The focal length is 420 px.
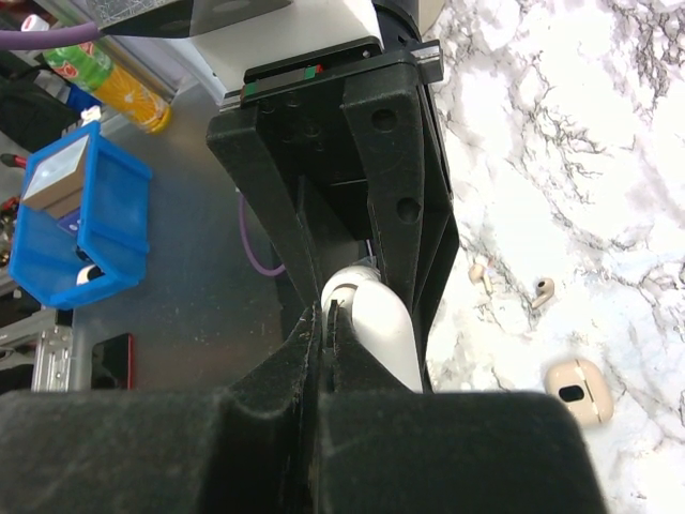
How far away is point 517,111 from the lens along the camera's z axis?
46.7 centimetres

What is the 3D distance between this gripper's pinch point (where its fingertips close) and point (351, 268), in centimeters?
2.2

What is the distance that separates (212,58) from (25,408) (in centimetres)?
13.5

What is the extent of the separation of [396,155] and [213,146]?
6.2 cm

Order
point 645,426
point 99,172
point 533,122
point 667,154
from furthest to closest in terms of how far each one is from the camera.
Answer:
point 99,172
point 533,122
point 667,154
point 645,426

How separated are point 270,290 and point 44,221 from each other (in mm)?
406

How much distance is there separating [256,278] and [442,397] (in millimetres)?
524

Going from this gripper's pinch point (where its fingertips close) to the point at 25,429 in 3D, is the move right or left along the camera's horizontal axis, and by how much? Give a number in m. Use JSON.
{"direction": "left", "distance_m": 0.019}

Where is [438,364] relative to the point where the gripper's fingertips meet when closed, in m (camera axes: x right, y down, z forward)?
(0.099, 0.086, 0.270)

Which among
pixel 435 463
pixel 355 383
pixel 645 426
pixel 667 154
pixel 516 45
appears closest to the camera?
pixel 435 463

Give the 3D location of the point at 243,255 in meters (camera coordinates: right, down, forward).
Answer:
(-0.136, -0.005, 0.564)

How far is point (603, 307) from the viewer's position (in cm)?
37.5

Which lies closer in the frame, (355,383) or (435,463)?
(435,463)

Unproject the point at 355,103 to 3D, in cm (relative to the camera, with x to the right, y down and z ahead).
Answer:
(0.3, -4.5, 12.2)

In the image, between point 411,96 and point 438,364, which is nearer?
point 411,96

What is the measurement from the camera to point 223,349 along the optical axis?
1.744 ft

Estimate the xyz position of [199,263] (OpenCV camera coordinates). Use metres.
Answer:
(-0.206, 0.007, 0.593)

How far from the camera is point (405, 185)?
139mm

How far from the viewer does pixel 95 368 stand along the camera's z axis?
0.62 meters

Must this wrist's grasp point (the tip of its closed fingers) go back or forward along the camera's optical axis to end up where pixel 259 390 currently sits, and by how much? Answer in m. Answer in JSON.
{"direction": "back", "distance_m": 0.072}

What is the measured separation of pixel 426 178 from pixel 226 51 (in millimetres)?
85

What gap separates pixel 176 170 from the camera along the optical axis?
68.0 centimetres

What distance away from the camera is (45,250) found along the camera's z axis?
2.077 ft

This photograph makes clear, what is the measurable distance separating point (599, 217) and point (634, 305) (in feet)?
0.29

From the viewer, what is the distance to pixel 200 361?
0.54 m

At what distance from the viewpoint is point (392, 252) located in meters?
0.15

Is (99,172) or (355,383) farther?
(99,172)
